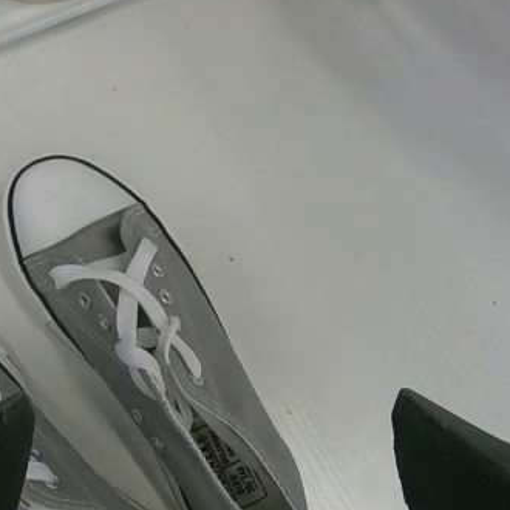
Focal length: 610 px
**Question:** Going by the picture, should the shoe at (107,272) be shifted left or right to make it less off-centre? Answer in JSON.
**Answer:** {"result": "right"}

**Question:** With the camera held level facing south, which way from centre lies the shoe, west or east? Answer in JSON.
**Answer:** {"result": "east"}

